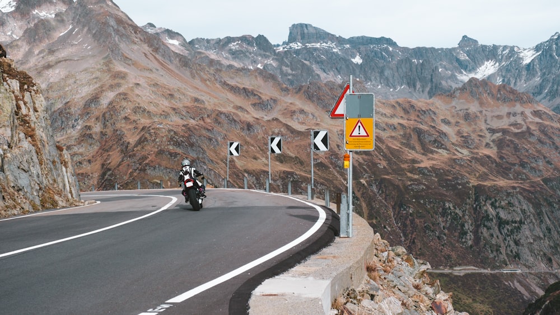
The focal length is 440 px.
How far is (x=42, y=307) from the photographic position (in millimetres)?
4922

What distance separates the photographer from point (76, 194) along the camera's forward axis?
26781mm

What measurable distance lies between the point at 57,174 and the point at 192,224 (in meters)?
16.5

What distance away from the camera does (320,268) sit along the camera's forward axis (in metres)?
6.34

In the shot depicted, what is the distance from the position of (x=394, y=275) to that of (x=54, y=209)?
14.8 m

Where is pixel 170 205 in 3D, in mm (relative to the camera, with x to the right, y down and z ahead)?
(-4424, 1923, 17625)

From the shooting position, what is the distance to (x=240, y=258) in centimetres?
739

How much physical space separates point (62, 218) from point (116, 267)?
8.32 metres

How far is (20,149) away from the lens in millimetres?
20391

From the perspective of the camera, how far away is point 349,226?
30.9 ft

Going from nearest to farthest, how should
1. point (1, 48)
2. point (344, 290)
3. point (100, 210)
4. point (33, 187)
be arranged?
point (344, 290) → point (100, 210) → point (33, 187) → point (1, 48)

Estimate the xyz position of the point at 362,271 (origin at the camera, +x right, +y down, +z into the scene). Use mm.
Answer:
(1430, 1968, 7551)

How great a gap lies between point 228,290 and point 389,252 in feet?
26.2

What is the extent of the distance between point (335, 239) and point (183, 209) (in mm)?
8108

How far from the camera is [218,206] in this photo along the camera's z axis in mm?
17125

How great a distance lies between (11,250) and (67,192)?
59.9ft

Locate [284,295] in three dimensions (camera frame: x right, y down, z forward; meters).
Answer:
(0.05, 1.58, 4.99)

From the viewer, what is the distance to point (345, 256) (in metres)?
7.30

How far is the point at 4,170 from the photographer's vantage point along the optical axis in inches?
710

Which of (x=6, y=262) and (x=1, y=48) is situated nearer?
(x=6, y=262)

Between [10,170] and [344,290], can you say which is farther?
[10,170]

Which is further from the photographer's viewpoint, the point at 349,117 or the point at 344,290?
the point at 349,117

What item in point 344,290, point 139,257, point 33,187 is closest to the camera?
point 344,290
